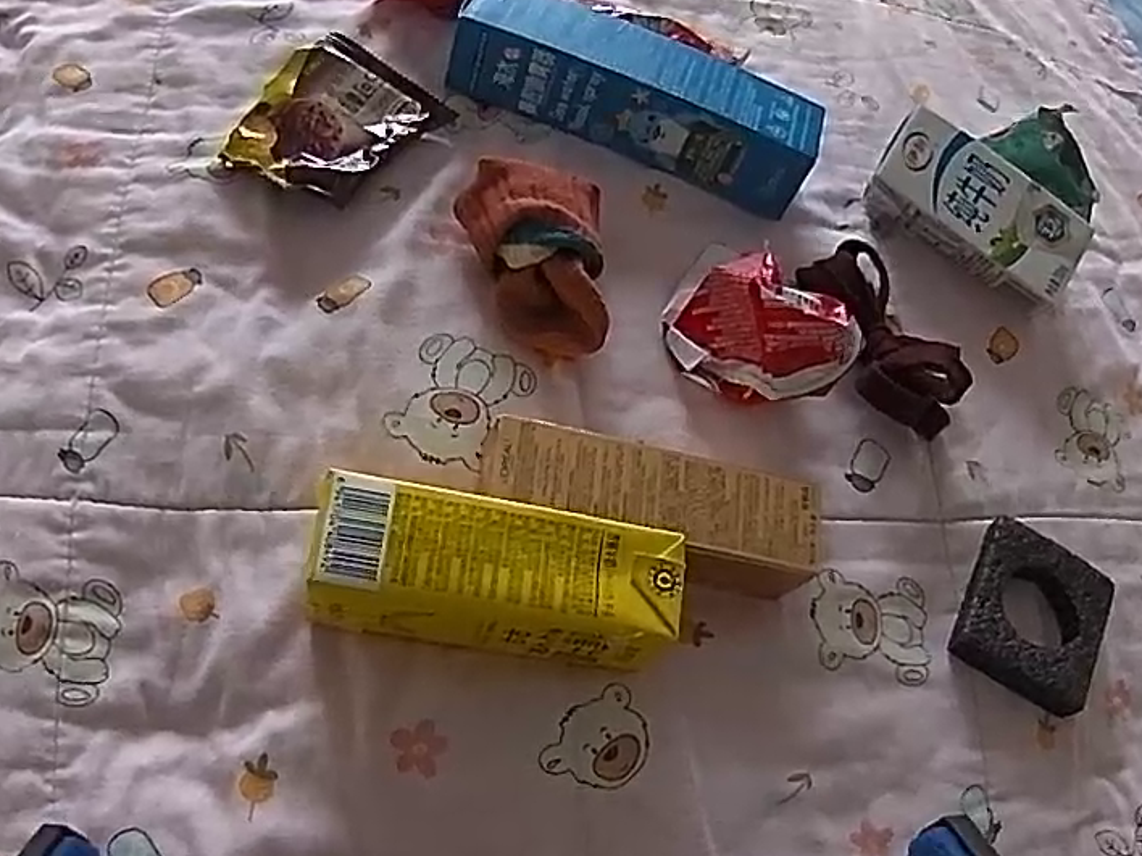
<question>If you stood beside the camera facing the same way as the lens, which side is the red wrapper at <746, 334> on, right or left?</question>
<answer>right</answer>
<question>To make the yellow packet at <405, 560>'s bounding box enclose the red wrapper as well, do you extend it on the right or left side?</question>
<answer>right</answer>
